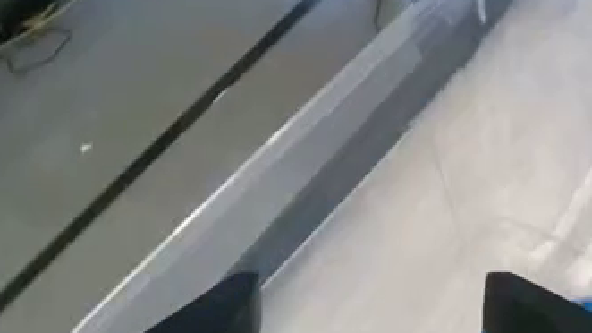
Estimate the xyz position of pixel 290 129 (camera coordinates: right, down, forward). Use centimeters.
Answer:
(-0.2, -1.4, 22.8)

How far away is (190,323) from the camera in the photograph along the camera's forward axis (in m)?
0.081

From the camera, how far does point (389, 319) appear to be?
32.7 cm

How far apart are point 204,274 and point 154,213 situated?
4.946ft

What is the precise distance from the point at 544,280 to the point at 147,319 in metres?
0.220

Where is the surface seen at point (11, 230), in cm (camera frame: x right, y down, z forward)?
(-89.1, 20.0, 180.9)

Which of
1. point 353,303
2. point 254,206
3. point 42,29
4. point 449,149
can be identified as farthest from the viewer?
point 42,29

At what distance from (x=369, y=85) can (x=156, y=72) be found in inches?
80.08

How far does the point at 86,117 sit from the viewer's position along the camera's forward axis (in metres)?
2.105

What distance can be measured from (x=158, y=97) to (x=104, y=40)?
0.587 metres

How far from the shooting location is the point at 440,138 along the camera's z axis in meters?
0.406

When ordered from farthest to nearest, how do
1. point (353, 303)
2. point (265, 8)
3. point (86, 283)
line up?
point (265, 8) > point (86, 283) > point (353, 303)

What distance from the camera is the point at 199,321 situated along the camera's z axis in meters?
0.082

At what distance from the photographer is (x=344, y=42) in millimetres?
1963

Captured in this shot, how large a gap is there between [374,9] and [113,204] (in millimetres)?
1092

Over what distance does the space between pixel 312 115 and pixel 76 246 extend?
1598 millimetres

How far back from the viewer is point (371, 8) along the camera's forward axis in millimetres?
2053

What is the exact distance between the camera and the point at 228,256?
214 millimetres

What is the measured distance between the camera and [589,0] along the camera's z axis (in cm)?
23.1

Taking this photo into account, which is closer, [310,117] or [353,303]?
[310,117]

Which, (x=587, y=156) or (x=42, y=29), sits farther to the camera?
(x=42, y=29)

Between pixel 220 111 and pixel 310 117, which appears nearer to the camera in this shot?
pixel 310 117

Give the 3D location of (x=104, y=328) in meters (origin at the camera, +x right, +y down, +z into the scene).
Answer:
(-0.066, 0.056, 0.196)
